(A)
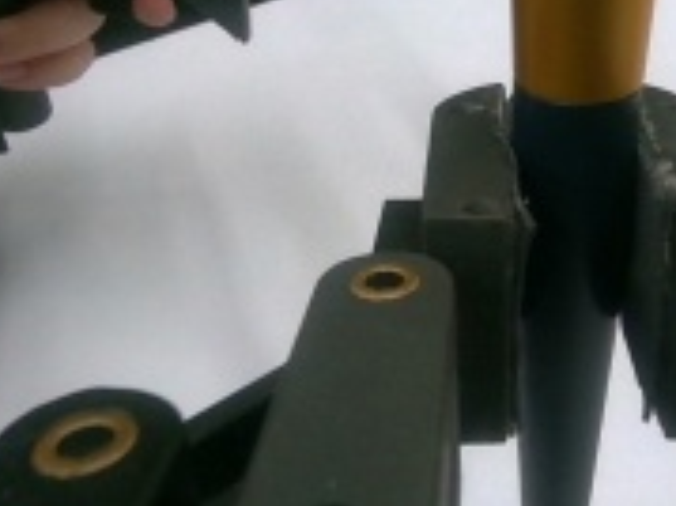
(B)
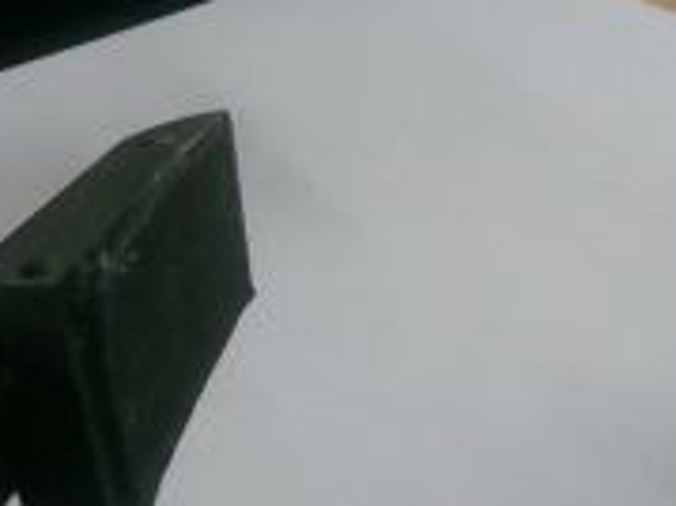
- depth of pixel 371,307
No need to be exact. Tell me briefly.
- Its depth is about 32 cm.
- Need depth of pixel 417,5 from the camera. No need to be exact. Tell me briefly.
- Roughly 53 cm.
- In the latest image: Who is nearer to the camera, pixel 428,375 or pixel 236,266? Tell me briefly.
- pixel 236,266
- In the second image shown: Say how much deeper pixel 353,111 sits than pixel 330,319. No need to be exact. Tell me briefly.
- About 12 cm further away.
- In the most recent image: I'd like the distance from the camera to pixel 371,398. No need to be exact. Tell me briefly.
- Close to 28 cm.
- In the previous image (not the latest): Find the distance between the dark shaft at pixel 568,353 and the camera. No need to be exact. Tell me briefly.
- It's 10 cm away.
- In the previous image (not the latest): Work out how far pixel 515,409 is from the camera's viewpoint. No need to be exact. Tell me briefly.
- Around 8 cm.
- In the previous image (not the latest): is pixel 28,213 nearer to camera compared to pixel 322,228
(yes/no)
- no
